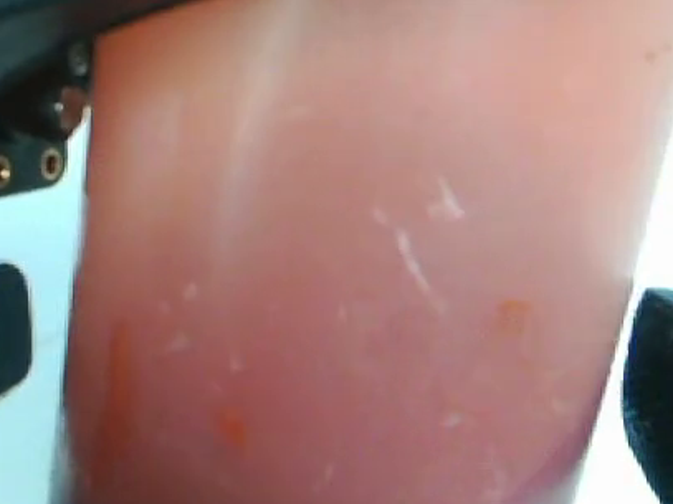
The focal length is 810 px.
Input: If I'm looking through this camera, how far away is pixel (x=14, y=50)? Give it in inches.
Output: 2.8
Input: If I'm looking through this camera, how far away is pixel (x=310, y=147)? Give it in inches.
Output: 2.9
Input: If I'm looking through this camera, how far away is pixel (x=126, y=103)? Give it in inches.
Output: 3.1
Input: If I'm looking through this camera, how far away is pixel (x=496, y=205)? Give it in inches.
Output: 3.0
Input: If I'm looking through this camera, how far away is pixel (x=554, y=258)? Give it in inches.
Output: 3.2
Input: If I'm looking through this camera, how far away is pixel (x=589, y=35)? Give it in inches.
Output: 2.9
